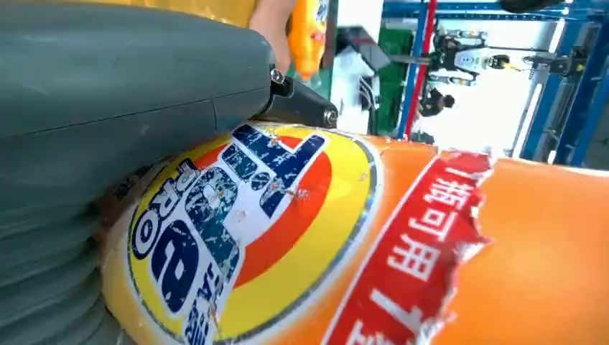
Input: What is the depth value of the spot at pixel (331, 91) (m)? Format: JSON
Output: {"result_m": 0.852}
